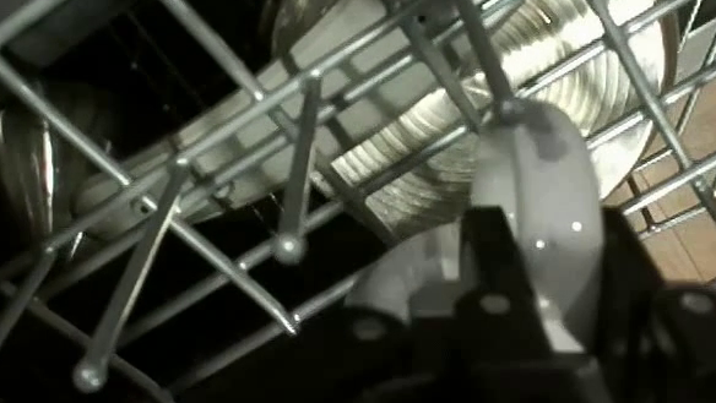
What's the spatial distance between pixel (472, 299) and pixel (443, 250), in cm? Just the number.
5.5

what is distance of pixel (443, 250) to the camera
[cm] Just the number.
18.4

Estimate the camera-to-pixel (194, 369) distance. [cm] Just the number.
28.3

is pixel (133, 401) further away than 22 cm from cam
yes

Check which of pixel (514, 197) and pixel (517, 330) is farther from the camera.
pixel (514, 197)

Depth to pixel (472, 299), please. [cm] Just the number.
12.9

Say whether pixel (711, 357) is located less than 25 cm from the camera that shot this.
yes

